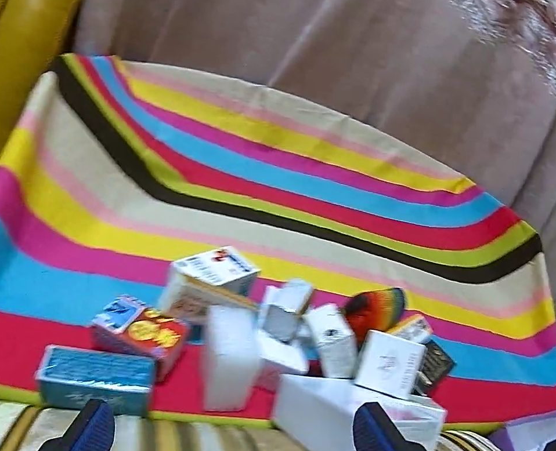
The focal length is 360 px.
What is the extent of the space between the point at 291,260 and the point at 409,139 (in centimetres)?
52.8

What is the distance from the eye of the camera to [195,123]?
628mm

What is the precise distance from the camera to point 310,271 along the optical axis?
417 millimetres

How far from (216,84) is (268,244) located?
377mm

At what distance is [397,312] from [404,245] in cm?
38.0

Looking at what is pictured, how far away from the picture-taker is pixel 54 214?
301mm

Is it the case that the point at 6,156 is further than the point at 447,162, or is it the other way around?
the point at 447,162

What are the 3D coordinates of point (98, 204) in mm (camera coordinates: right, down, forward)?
(-194, -30, 359)

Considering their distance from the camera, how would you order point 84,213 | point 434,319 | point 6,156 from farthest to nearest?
point 434,319 > point 84,213 > point 6,156

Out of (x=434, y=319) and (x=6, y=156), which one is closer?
(x=6, y=156)

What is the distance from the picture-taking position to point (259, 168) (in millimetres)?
642

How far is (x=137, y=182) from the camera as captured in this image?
1.405 ft

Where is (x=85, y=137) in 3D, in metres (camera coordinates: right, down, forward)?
(-0.213, -0.112, 0.360)

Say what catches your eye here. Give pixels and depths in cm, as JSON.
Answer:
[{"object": "blue box", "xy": [94, 379], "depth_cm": 16.7}, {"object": "striped cloth", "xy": [296, 206], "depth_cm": 58.8}]

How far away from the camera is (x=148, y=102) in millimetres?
597

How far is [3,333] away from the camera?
0.630 ft

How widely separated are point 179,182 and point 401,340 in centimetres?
38.7

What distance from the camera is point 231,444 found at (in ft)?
0.528
